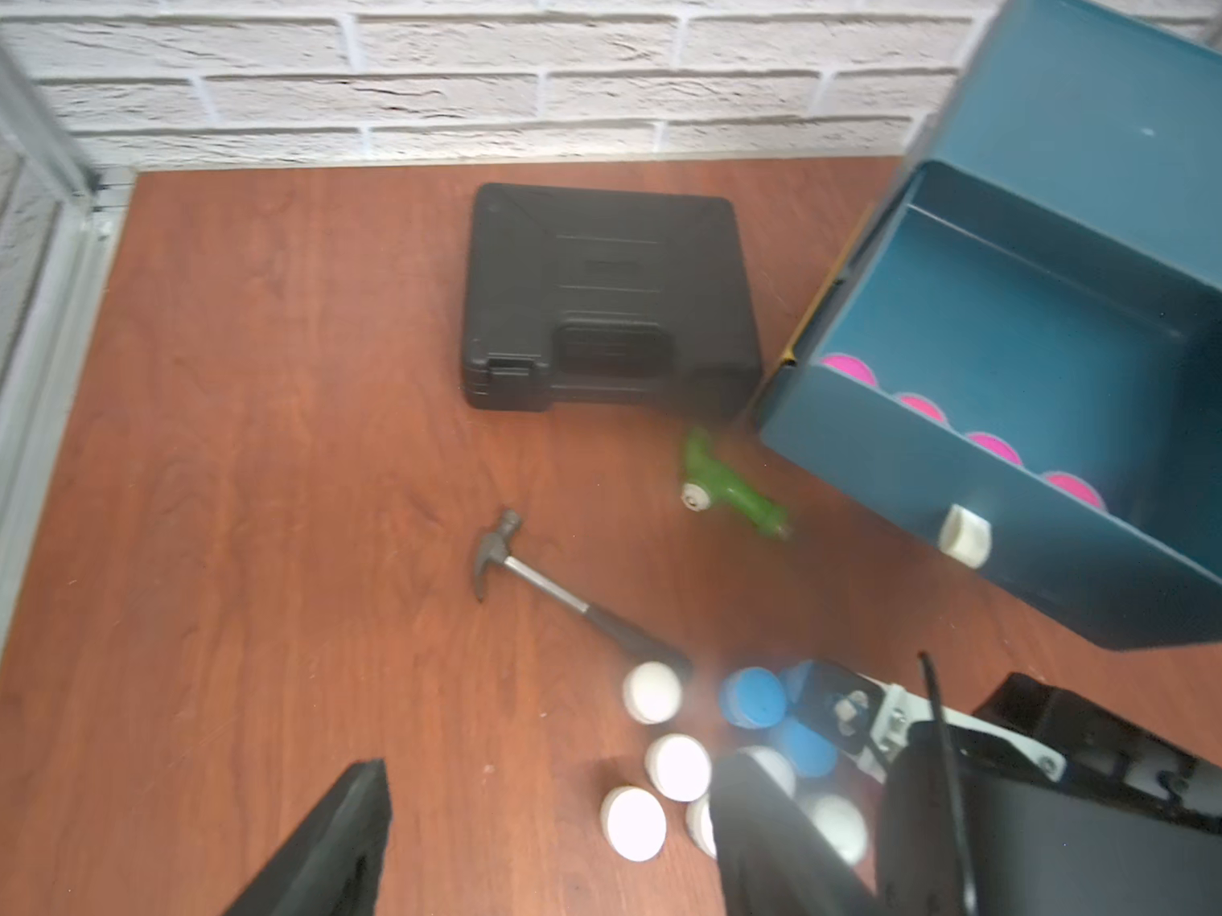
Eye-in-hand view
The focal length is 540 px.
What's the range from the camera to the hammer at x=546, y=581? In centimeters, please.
About 38.8 centimeters.
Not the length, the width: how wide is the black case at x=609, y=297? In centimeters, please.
My estimate is 22.4 centimeters.
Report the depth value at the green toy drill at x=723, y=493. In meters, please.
Estimated at 0.415 meters.
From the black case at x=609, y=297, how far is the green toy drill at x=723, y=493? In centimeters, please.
Roughly 16.7 centimeters.
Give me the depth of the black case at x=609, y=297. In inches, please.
Looks like 16.7 inches.
